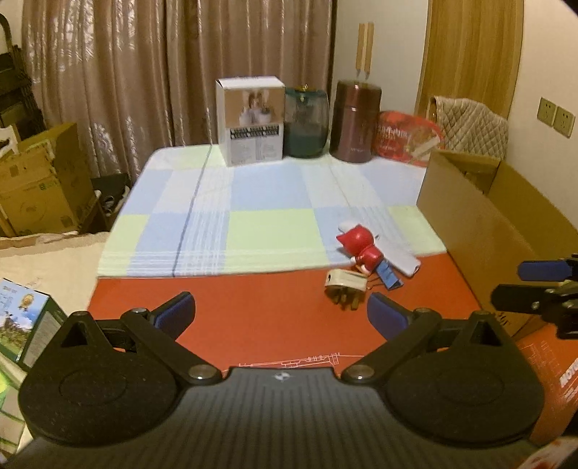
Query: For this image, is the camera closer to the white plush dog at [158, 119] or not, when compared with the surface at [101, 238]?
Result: I don't see the white plush dog anywhere in the frame.
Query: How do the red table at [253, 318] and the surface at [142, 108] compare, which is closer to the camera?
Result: The red table at [253, 318] is in front.
